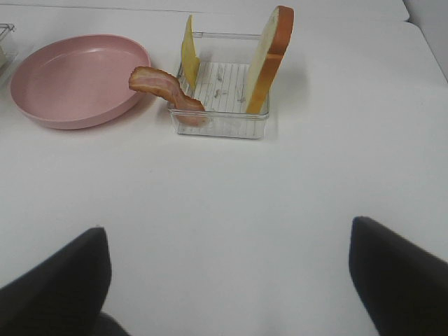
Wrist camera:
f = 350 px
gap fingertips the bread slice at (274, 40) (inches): 13.2
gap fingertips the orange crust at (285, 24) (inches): 13.6
